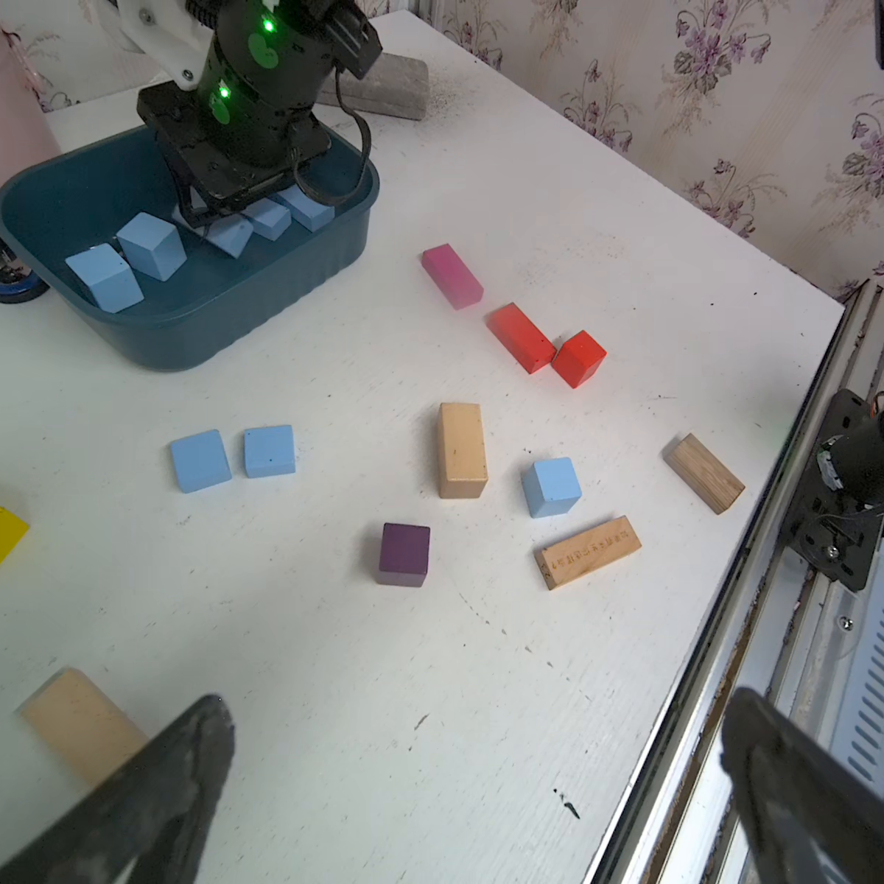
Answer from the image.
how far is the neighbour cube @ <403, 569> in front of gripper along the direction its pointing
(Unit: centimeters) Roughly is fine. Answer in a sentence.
Along where the gripper points, the separation between its tips and the neighbour cube @ <403, 569> is 17 centimetres.
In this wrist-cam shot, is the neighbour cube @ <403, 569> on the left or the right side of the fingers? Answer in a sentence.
To reach the neighbour cube @ <403, 569>, the hand has to go left.
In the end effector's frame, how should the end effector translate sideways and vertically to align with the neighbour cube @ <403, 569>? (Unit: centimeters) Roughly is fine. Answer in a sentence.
To line the gripper up with the neighbour cube @ <403, 569> in its own frame, it should move 5 centimetres to the left and 12 centimetres down.
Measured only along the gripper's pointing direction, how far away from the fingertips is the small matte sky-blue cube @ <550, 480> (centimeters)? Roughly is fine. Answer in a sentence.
To be level with the small matte sky-blue cube @ <550, 480>, the gripper must still advance 24 centimetres.
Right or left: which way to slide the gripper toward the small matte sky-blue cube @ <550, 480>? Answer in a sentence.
In the photo, the small matte sky-blue cube @ <550, 480> is found to the right of the gripper.
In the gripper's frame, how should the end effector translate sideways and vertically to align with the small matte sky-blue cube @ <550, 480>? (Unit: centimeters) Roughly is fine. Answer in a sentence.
The sideways and vertical offset from the gripper's axis to the small matte sky-blue cube @ <550, 480> is 5 centimetres to the right and 10 centimetres down.
